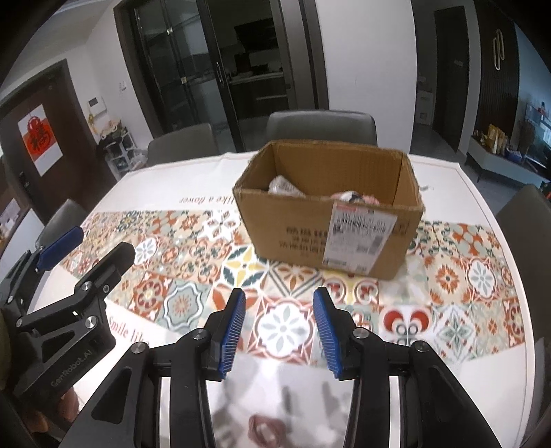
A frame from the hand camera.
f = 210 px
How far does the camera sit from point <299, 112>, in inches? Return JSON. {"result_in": 23.6}
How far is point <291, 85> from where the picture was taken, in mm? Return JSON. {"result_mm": 1285}
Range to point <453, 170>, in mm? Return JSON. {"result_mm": 464}
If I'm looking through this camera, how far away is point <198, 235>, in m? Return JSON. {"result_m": 0.435}
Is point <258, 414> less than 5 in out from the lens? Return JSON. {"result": false}
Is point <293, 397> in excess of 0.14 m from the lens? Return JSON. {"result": true}
